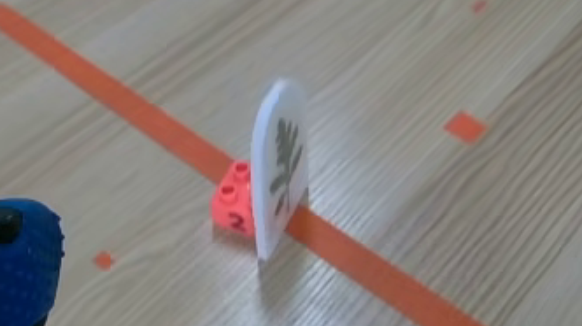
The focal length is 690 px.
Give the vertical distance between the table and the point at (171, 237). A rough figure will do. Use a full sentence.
Measured up from the table, the point at (171, 237) is at 0 in.
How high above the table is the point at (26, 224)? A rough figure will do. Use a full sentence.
The point at (26, 224) is 9 in above the table.
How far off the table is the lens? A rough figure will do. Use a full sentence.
The lens's height over the table is 12 in.
